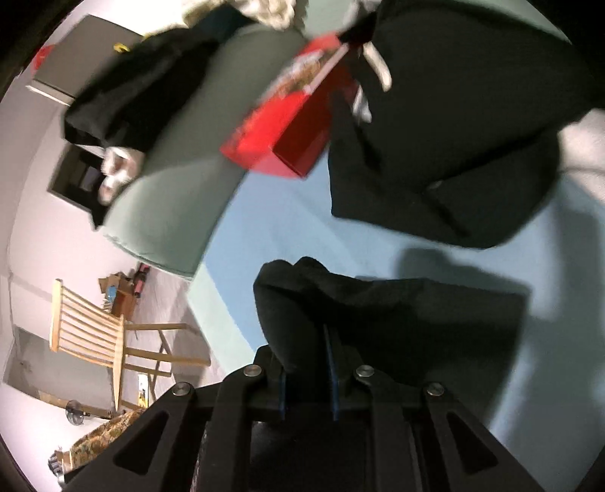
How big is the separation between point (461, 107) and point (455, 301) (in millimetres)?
168

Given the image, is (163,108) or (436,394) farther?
(163,108)

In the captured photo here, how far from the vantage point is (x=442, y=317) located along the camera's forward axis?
5.53 inches

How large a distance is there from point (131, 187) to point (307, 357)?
0.435 m

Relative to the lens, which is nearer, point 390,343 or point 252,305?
point 390,343

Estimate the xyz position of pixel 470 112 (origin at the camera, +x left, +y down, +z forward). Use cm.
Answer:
(-14.8, -12.9, 13.3)

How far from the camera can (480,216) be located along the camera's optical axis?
5.61 inches

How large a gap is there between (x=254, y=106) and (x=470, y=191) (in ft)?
1.313

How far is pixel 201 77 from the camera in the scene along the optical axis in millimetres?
312

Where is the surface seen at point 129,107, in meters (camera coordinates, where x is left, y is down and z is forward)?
(0.276, -0.242, 0.232)

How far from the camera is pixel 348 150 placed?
23.8 centimetres

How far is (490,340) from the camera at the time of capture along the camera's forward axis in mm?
117

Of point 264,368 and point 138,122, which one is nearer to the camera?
point 264,368

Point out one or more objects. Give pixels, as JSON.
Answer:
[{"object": "grey-green headboard cushion", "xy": [178, 151]}, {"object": "wooden chair", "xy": [94, 333]}]

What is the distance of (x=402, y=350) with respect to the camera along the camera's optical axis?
143 millimetres

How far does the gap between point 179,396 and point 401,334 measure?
0.139 metres

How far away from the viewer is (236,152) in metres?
0.351

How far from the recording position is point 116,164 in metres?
0.282
